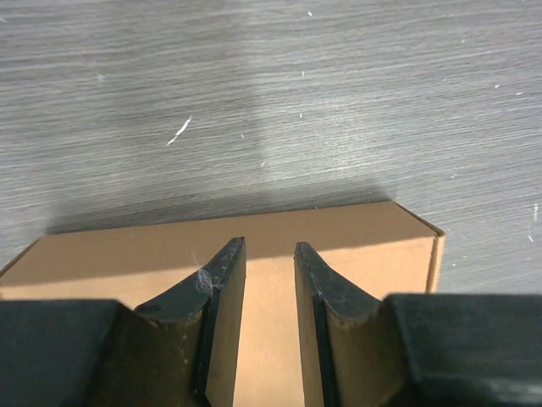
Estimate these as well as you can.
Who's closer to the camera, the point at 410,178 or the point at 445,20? The point at 445,20
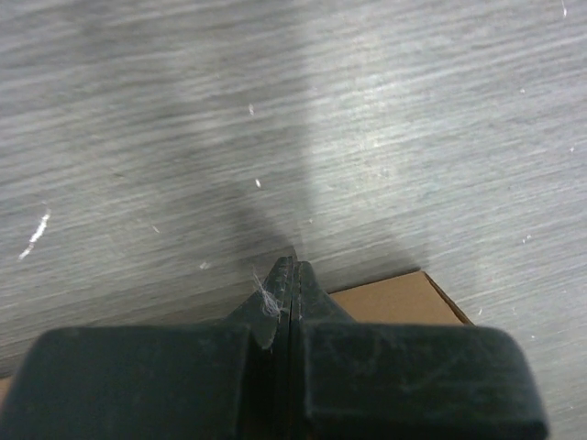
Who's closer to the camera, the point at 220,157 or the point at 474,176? The point at 220,157
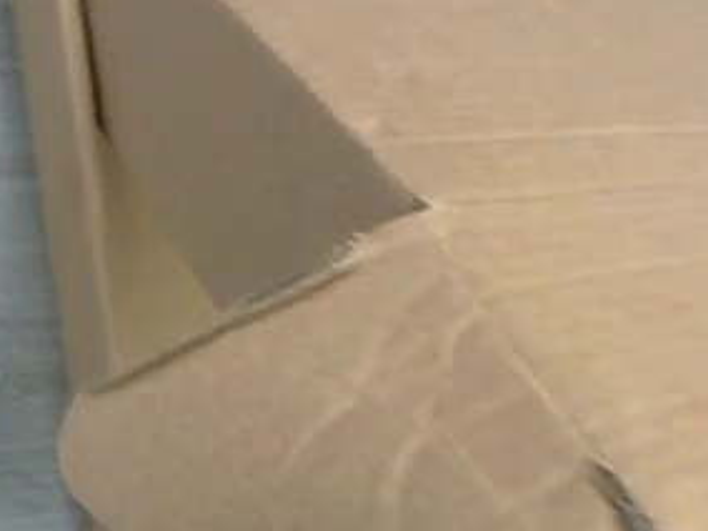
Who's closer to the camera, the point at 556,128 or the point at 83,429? The point at 83,429
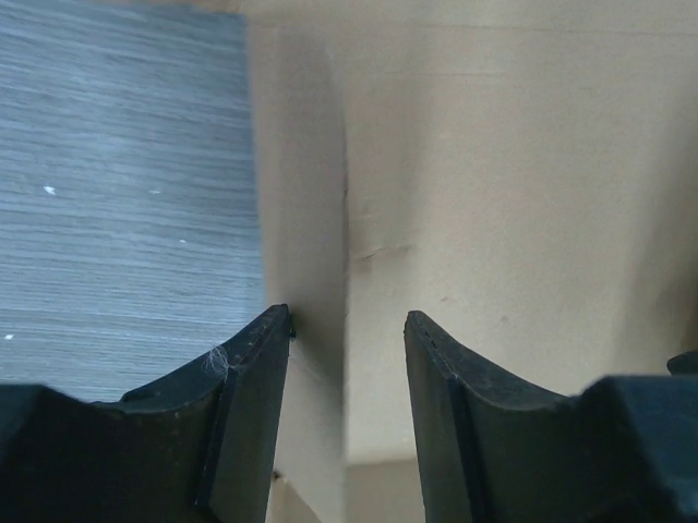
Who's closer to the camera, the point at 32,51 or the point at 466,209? The point at 32,51
